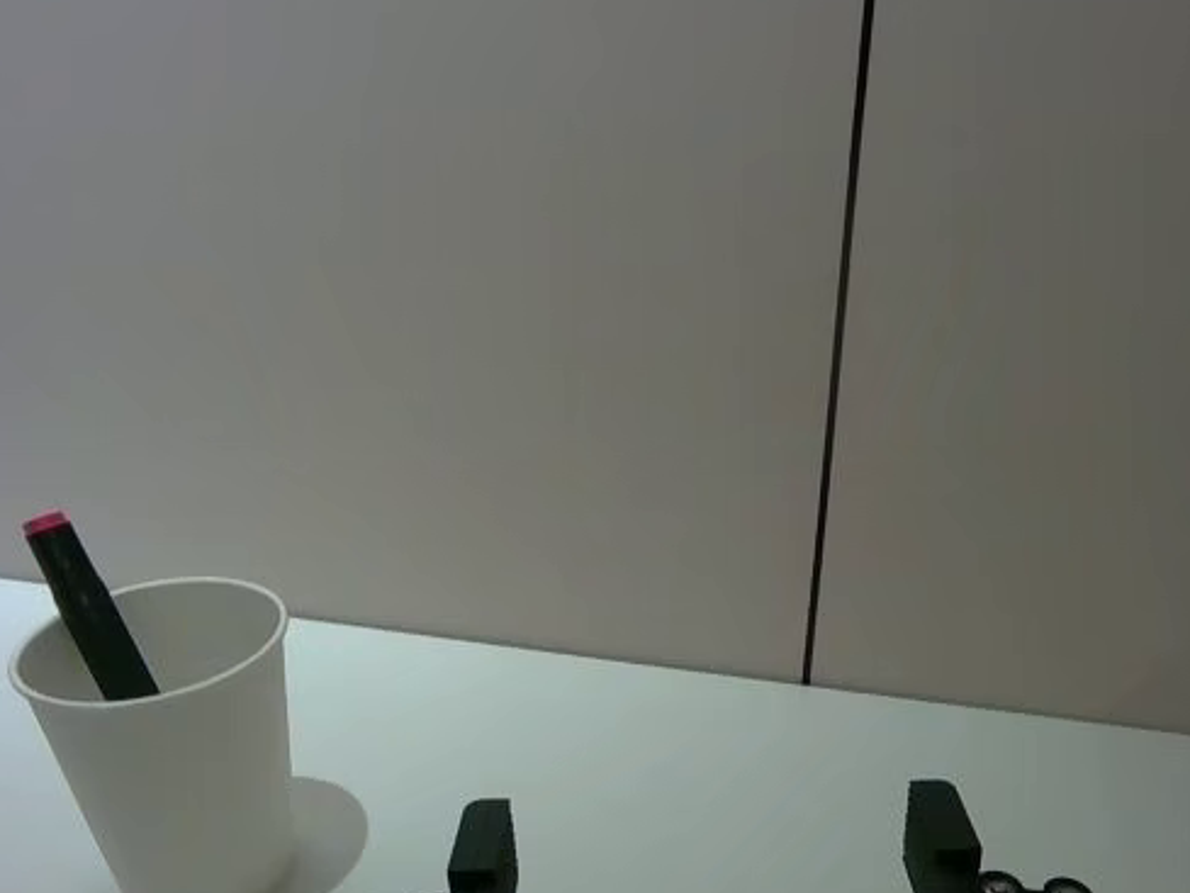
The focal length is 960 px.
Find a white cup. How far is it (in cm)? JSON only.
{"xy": [176, 774], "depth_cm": 32.5}
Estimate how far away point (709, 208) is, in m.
0.433
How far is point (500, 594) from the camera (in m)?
0.544
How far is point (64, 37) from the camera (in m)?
0.452
